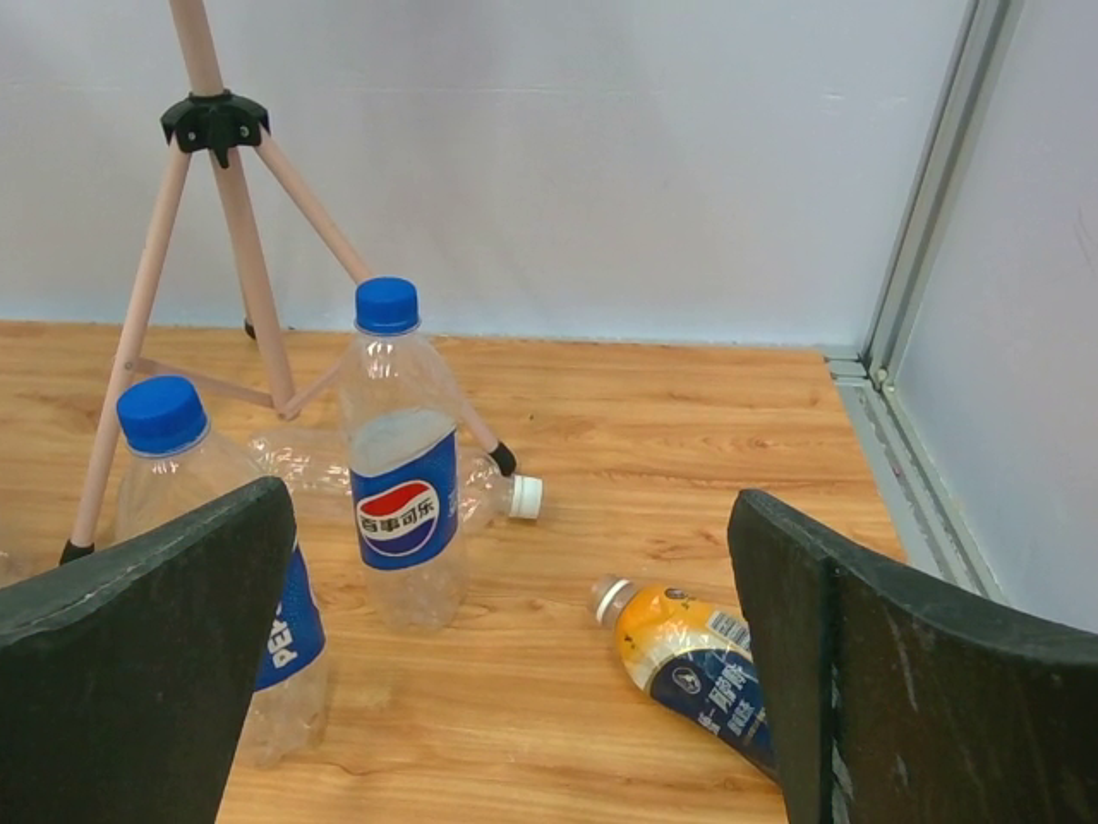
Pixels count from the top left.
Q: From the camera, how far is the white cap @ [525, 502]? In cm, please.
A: Depth: 53.2 centimeters.
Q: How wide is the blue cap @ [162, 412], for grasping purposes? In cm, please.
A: roughly 2.9 centimeters
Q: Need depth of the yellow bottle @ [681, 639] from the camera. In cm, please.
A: Depth: 40.0 centimeters.
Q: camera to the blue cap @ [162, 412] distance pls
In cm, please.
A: It's 27.8 centimeters away.
